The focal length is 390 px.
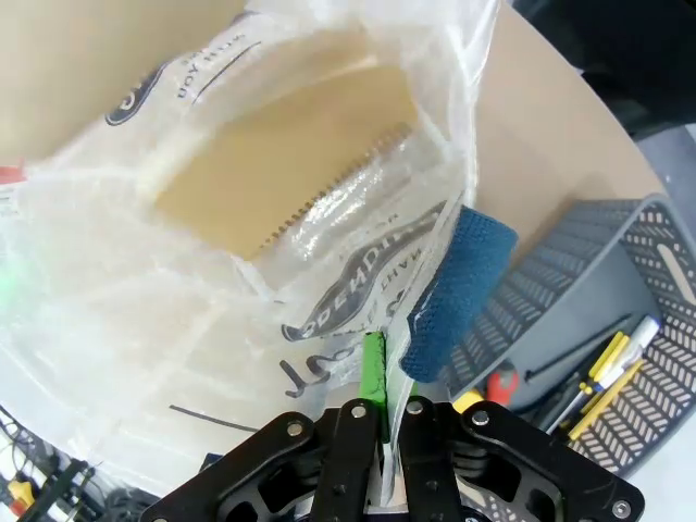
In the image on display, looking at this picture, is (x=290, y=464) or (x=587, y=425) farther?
(x=587, y=425)

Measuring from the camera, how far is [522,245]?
0.36 meters

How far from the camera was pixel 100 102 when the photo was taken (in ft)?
1.16

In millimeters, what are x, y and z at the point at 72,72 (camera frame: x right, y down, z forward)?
(-331, -234, 345)

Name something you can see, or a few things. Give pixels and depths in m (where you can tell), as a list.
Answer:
- clear packet (293, 174)
- basket (543, 295): 0.276 m

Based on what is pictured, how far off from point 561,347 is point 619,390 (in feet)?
0.36

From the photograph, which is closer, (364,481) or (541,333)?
(364,481)

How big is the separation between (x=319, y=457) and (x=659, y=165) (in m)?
1.52

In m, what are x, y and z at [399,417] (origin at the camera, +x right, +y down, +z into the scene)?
(0.014, 0.041, 0.102)

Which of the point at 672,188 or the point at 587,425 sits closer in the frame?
the point at 587,425

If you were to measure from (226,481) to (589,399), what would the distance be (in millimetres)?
456

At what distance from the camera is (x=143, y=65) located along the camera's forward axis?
0.34 meters

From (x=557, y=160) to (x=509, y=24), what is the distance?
0.481 feet

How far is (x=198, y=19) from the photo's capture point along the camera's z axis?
33.0 centimetres

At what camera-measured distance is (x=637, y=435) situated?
1.059ft

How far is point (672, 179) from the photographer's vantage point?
1.05 m

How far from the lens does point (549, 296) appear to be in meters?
0.27

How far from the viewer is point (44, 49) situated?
0.34 metres
